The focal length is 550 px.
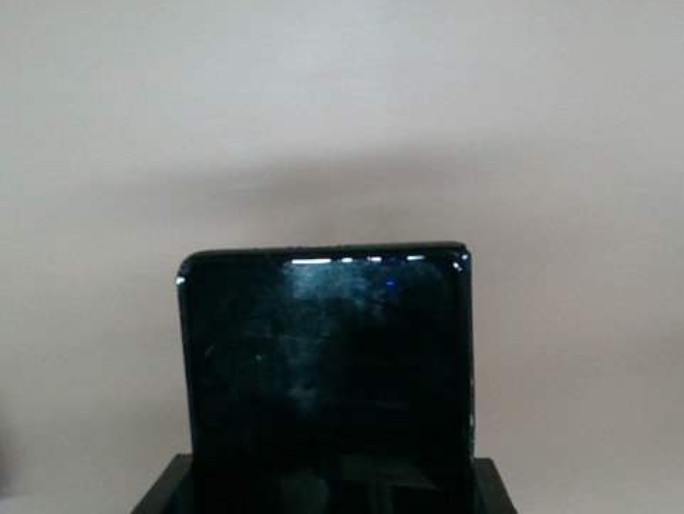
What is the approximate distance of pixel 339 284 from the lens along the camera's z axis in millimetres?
129

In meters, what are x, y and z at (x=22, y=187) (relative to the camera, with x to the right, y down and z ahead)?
(-0.192, -0.042, 0.340)

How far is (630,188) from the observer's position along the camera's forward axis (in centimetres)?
34.5

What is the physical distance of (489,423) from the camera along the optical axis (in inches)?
15.19

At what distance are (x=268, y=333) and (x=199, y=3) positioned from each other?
0.252 m

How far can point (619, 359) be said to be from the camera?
0.375m

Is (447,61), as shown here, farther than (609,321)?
No

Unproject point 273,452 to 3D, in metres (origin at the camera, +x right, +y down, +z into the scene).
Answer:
(-0.017, 0.048, 0.136)

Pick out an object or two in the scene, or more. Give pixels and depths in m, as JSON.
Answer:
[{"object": "black slab", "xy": [324, 419], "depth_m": 0.133}]

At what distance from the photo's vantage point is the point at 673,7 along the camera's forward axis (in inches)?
12.55

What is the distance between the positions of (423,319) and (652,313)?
0.310m

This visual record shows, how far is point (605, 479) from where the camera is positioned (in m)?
0.399

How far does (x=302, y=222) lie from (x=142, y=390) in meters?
0.158

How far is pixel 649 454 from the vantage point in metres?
0.395

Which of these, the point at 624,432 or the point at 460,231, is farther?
the point at 624,432

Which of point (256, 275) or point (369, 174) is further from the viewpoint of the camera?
point (369, 174)

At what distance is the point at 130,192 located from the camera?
342 millimetres

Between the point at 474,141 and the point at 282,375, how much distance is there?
246 mm
